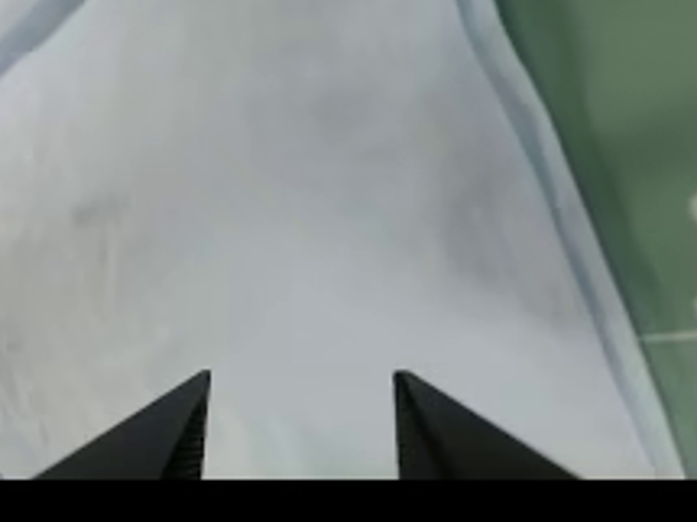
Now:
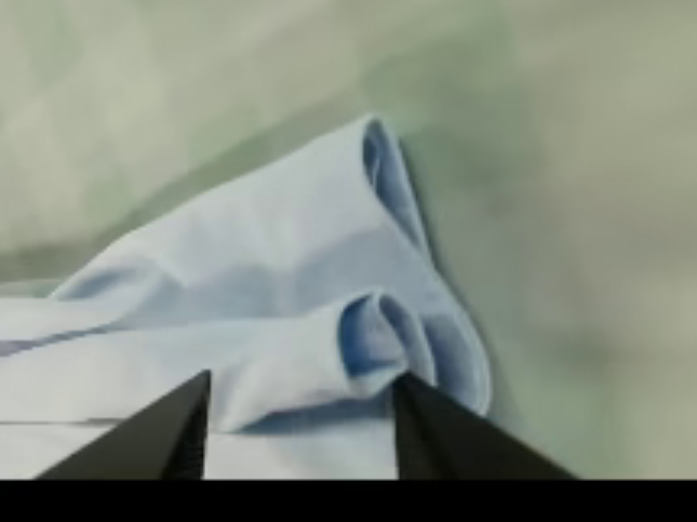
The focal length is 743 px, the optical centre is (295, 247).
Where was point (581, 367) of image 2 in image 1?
out of view
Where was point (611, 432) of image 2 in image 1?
out of view
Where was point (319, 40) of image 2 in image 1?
out of view
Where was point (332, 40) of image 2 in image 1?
out of view
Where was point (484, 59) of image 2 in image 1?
out of view
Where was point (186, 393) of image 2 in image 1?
on the gripper
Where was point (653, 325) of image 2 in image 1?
out of view
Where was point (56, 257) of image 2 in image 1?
out of view
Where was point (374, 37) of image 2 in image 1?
out of view
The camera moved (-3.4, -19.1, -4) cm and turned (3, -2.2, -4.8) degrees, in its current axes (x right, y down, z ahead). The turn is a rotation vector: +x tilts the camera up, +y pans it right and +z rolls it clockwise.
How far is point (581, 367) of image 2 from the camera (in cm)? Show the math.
In image 1: out of view, so can't triangulate
Depth by eye ≈ 16.8 cm
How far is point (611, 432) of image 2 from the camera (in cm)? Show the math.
In image 1: out of view, so can't triangulate
Depth by eye ≈ 16.8 cm
